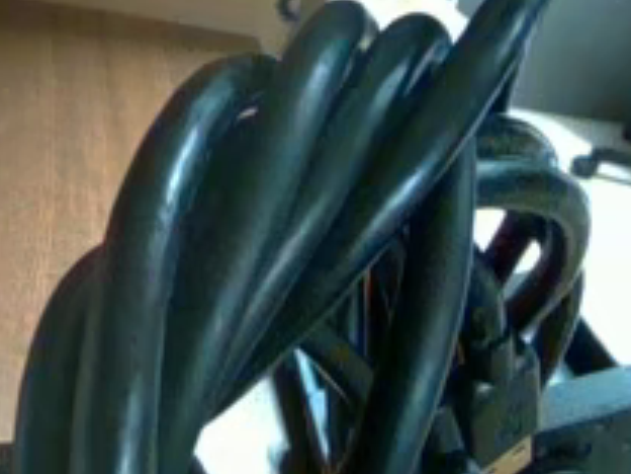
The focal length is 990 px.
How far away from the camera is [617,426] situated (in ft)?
1.155

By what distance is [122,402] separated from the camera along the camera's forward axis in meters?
0.076

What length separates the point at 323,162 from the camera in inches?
3.95

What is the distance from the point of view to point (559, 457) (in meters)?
0.349

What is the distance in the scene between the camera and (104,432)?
0.075 meters

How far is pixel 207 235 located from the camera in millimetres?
88

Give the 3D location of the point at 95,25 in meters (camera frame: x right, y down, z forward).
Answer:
(-0.188, -0.180, 0.819)

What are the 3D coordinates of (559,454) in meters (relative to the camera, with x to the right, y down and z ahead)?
(0.076, 0.069, 0.348)

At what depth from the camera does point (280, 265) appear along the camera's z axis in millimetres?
93

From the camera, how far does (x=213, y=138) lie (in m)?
0.093

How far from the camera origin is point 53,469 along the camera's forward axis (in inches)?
2.95
